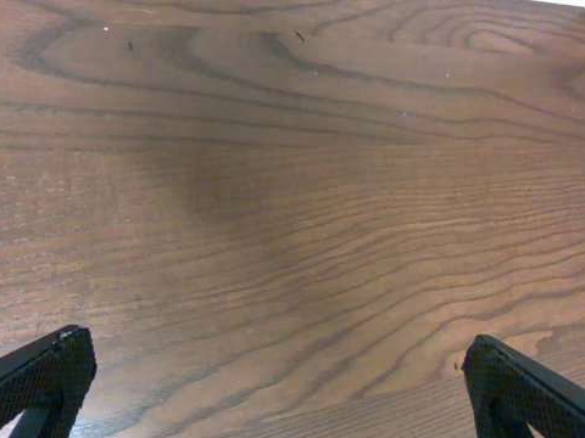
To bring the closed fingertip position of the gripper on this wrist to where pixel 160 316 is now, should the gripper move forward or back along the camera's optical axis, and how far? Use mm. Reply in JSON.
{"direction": "forward", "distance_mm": 157}

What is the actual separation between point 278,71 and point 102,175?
0.15m

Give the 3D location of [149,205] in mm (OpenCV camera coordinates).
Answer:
(-96, -9, 261)

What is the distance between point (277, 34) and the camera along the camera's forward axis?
31.6 centimetres

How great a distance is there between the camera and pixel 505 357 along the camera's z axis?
0.271 feet

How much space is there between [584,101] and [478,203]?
19.8 cm

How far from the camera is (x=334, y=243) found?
11.89 inches

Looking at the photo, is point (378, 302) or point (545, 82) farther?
point (545, 82)

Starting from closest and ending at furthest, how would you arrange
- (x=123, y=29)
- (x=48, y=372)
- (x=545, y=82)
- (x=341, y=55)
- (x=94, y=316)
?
(x=48, y=372) → (x=94, y=316) → (x=123, y=29) → (x=341, y=55) → (x=545, y=82)

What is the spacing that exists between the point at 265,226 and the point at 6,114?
0.18m

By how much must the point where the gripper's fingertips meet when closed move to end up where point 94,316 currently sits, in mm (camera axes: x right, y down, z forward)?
(-118, 26, 144)

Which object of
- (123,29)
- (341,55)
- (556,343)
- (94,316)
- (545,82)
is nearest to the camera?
(94,316)

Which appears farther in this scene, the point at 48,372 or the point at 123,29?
the point at 123,29

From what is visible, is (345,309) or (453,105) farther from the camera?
(453,105)

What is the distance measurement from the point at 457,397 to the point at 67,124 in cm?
34.9

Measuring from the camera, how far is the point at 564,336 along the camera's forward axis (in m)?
0.36

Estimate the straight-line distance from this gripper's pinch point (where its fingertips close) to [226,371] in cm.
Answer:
18.2

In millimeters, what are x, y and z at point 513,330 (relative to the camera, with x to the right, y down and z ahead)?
(189, 96, 346)

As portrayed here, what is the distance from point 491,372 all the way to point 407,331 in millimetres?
235

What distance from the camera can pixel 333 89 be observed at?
0.33 meters

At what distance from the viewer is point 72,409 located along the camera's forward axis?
8.7cm

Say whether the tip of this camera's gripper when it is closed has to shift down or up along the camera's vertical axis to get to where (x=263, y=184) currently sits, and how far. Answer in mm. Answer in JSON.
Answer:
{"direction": "up", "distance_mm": 60}

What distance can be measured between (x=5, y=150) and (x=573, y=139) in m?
0.50

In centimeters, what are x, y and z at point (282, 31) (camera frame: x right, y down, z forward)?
(-0.9, -15.2, 31.8)

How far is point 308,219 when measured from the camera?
0.30m

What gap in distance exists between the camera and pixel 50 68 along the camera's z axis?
25.4cm

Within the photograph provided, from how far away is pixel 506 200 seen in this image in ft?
1.21
